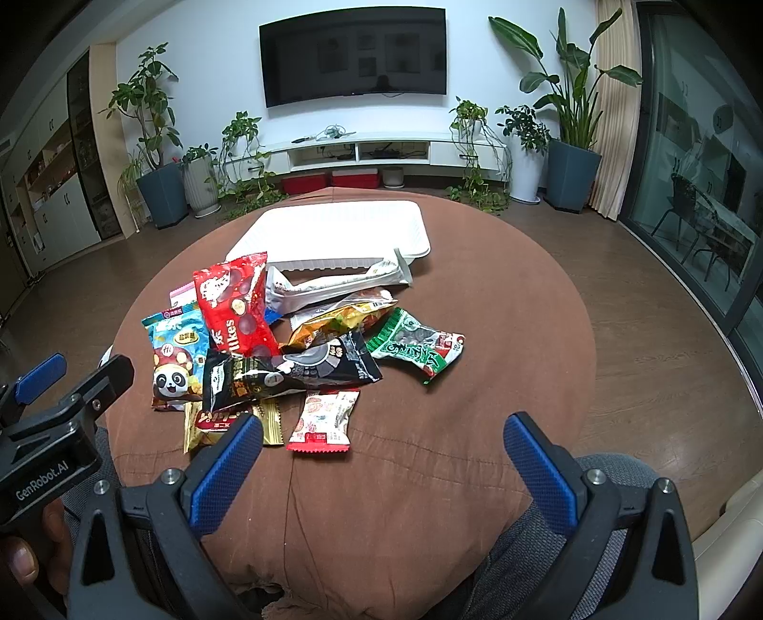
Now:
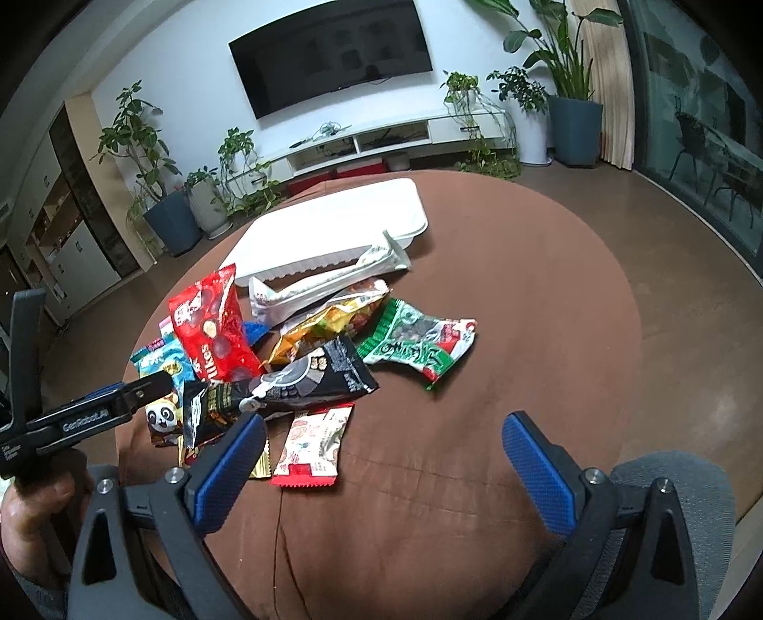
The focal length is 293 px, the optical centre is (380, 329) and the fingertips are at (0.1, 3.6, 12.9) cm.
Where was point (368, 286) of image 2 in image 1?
[375, 294]
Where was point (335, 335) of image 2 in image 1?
[348, 330]
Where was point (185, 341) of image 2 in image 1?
[210, 313]
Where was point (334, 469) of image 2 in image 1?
[347, 439]
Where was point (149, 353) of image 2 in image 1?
[166, 319]
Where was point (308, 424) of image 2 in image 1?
[323, 401]
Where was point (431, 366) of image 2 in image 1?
[430, 365]
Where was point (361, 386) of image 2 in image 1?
[367, 375]
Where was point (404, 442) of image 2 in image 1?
[404, 423]
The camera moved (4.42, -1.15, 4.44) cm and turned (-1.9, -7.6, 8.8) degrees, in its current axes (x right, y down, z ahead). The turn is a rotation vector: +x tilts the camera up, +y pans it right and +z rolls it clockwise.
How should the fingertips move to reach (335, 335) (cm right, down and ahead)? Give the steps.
Match in image 1: (348, 330)
Lens distortion: small
Corrected for the turn = (348, 330) rotated by (1.9, 7.6, -8.8) degrees = (387, 322)
Shift in x = 387 - 335 = 52 px
Pixels from centre = 387 - 380 = 7 px
Depth = (focal length * move right - pixels from centre * move ahead) / shift = (293 * 4.42 - 7 * 4.44) / 52 = (1295.06 - 31.08) / 52 = 1263.98 / 52 = 24.3 cm
Right of the camera = (x - centre x) * depth / focal length = (335 - 380) * 24.3 / 293 = -3.7 cm
Down from the camera = (y - centre y) * depth / focal length = (335 - 329) * 24.3 / 293 = 0.5 cm
Offset = (right, down, depth) - fingertips = (-3.7, 0.5, 24.3) - (0.1, 3.6, 12.9) = (-3.8, -3.1, 11.4) cm
Between the fingers? no
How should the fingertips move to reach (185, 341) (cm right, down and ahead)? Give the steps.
Match in image 1: (210, 313)
Lens distortion: too large to triangulate
Depth: about 21.7 cm
Right of the camera: about -17.2 cm
Down from the camera: about 1.0 cm
Offset = (right, down, depth) - fingertips = (-17.2, 1.0, 21.7) - (0.1, 3.6, 12.9) = (-17.3, -2.6, 8.8) cm
Between the fingers? no
